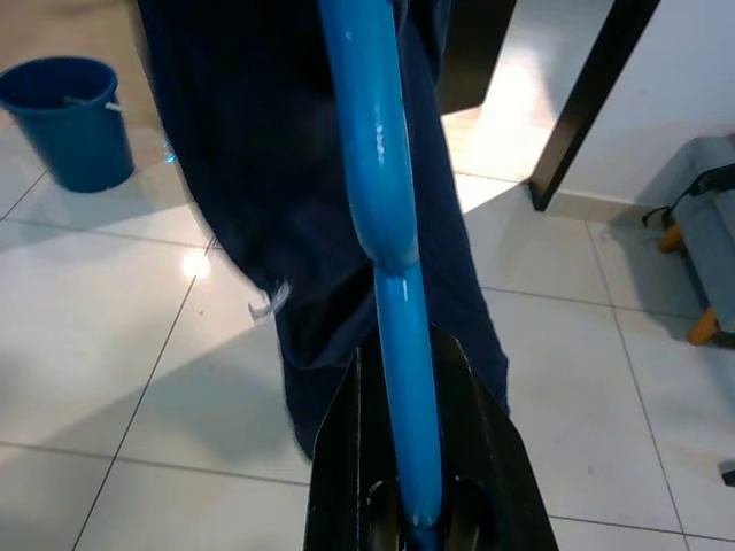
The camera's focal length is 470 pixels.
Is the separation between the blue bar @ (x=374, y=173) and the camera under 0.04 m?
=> no
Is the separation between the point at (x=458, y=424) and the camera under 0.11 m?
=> yes
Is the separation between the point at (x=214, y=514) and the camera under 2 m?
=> yes
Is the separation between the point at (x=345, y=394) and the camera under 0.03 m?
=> no
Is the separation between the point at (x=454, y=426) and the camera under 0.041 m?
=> no
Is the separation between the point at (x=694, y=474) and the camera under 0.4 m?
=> no
